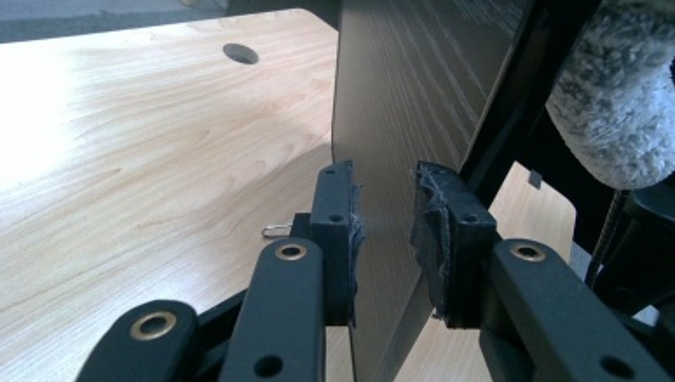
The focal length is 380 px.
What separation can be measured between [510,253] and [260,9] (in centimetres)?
167.7

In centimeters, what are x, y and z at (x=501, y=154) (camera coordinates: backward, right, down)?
(-8.1, 3.6, -0.8)

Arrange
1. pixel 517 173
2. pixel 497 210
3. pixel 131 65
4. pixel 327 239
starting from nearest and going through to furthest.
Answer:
1. pixel 327 239
2. pixel 131 65
3. pixel 497 210
4. pixel 517 173

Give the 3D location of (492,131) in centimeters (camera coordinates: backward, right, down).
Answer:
(-7.8, 3.3, -1.2)

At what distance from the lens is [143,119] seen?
37.2 cm

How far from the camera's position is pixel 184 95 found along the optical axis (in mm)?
417

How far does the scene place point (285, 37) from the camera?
1.977 feet

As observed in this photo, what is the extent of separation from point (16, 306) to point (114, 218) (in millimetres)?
80

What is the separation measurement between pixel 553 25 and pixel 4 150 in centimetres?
37.4

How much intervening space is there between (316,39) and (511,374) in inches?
25.48

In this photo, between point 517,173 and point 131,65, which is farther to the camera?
point 517,173

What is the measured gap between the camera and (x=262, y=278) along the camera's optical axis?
0.067 m

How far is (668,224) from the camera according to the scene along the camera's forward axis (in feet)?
1.394

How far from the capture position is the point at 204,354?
65mm

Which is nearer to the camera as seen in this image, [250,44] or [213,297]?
[213,297]

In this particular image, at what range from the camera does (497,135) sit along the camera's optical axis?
78mm

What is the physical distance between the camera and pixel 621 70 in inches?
3.25

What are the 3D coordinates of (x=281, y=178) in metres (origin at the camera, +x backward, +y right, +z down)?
(-0.389, -0.057, -0.013)

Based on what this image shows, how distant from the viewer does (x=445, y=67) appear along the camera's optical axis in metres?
0.097

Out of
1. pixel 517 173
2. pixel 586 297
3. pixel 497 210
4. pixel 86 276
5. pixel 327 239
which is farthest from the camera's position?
pixel 517 173

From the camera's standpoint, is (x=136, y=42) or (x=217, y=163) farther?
(x=136, y=42)

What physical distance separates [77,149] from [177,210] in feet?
0.324

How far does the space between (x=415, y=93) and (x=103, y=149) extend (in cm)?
30.1
